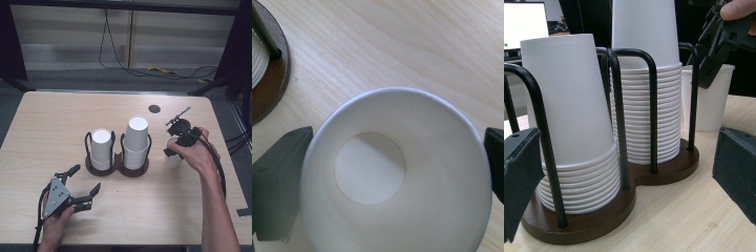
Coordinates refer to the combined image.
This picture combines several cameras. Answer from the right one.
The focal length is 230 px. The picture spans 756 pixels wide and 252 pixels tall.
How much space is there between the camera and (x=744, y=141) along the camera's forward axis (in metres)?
0.083

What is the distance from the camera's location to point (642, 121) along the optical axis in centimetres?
22.7

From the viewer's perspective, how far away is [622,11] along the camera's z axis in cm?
20.5

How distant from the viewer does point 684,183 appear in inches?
9.10

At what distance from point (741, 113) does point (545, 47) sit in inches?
14.39

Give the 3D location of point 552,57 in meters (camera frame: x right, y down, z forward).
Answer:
(-0.050, -0.045, 0.144)

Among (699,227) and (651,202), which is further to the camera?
(651,202)

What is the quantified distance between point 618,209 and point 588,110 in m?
0.082

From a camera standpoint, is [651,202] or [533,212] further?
[651,202]

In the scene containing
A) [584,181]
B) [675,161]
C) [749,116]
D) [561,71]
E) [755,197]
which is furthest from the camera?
[749,116]

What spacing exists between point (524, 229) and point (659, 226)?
10.9 centimetres

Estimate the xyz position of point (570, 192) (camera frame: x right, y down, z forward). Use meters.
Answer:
(-0.045, 0.050, 0.168)

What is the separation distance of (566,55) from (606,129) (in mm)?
63

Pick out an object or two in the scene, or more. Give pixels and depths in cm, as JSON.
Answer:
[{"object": "holder", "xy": [592, 221], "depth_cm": 16.9}]

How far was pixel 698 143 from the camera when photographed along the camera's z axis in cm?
31.4

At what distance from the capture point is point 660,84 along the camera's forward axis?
216mm

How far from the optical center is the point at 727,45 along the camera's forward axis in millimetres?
263

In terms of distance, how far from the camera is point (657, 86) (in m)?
0.216
